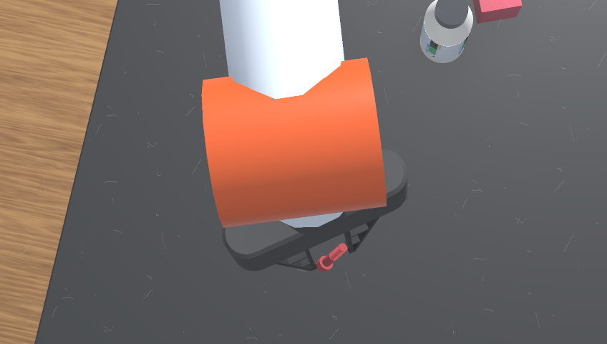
> Looking at this photo, what's the depth of the bottle near column 446, row 29? Use a full sentence.
The depth of the bottle near column 446, row 29 is 102.8 centimeters.
> What distance separates the bolt near column 328, row 259 from the camera? Use a full sentence.
Measured from the camera, the bolt near column 328, row 259 is 91.2 centimeters away.
> Where along the depth axis is the spot at pixel column 34, row 234, counting from the camera? Use a full sentence.
The range from the camera to the spot at pixel column 34, row 234 is 201.2 centimeters.
> please estimate depth for the spot at pixel column 132, row 82
Use a full sentence.
The spot at pixel column 132, row 82 appears at a camera distance of 113.4 centimeters.
> I want the depth gap: how far behind the spot at pixel column 241, row 137 is the spot at pixel column 235, row 228? Use a full sentence.
Relative to the camera, the spot at pixel column 235, row 228 is deeper than the spot at pixel column 241, row 137 by 16.4 centimeters.
